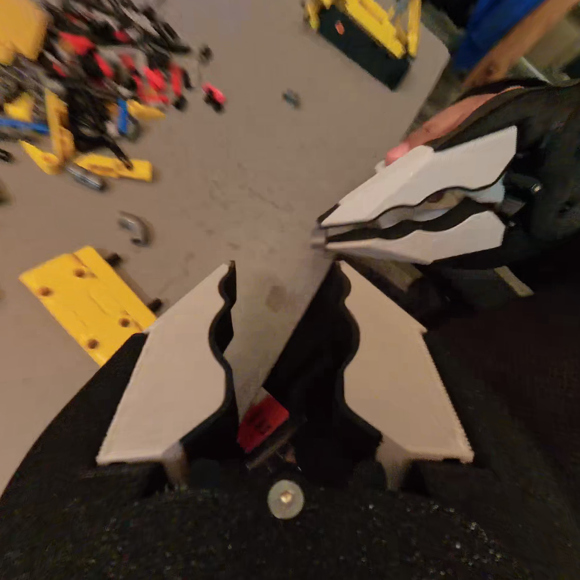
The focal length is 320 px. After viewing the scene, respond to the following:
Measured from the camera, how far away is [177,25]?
0.261m

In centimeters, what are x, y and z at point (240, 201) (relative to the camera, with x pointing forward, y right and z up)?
(21.8, -3.3, 6.0)

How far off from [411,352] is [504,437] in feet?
0.089

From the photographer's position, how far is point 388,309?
103mm

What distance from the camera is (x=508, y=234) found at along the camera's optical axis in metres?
0.183

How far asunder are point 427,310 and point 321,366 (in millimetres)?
189

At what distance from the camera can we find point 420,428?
0.218 feet

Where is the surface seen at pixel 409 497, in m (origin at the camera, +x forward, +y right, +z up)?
(0.052, 0.020, -0.034)

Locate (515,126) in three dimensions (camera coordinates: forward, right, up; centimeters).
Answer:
(15.3, 10.7, 7.7)

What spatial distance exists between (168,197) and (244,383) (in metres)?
0.122

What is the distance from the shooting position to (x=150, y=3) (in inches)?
10.01

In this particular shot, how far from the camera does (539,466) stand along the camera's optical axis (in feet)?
0.196

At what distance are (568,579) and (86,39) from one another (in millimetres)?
319

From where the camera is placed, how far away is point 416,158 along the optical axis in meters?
0.157

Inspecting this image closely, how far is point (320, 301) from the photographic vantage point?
0.756ft

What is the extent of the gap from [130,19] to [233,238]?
18.1 centimetres

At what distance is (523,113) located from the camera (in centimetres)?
15.0
